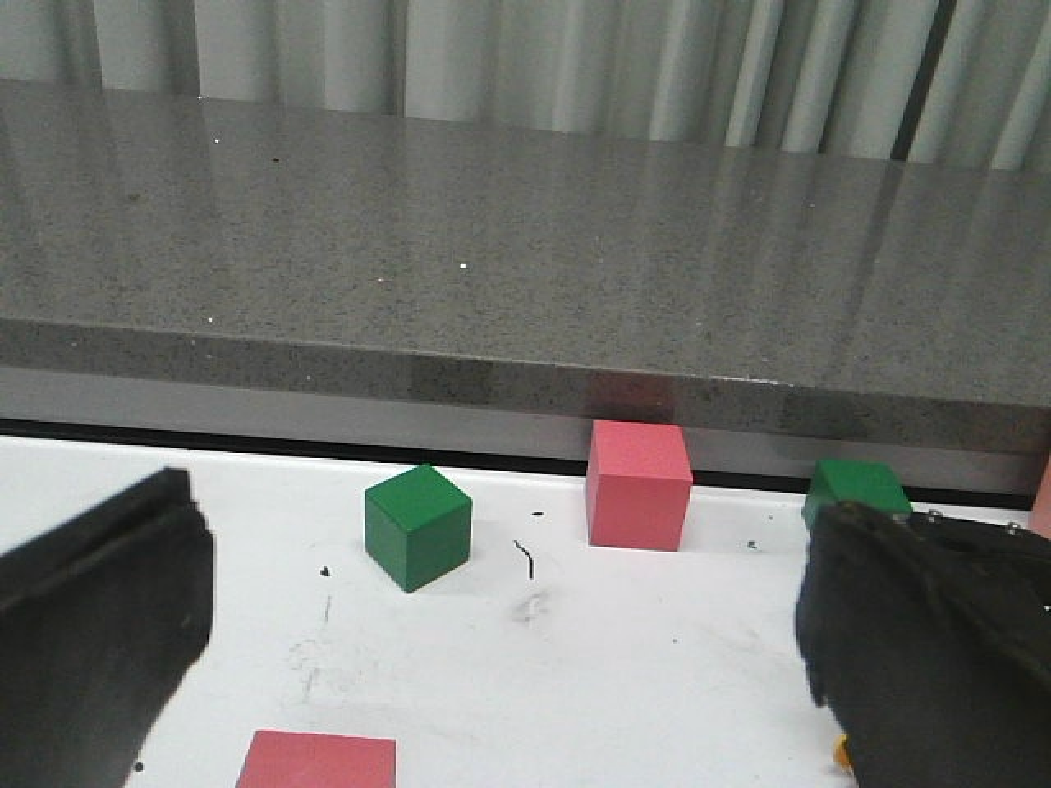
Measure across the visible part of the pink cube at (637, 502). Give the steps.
True size ≈ 8.2 cm
Opposite edges: (634, 548), (643, 423)
Size in the image = √((643 - 634)² + (548 - 423)²) = 125 px
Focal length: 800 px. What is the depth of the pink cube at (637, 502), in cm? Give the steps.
Distance from the camera = focal length · true size / size in the image = 800 · 8.2 / 125 = 52.5 cm
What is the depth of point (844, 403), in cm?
55.5
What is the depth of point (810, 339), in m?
0.61
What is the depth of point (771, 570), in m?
0.52
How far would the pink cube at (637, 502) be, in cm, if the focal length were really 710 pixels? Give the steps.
Distance from the camera = focal length · true size / size in the image = 710 · 8.2 / 125 = 46.6 cm
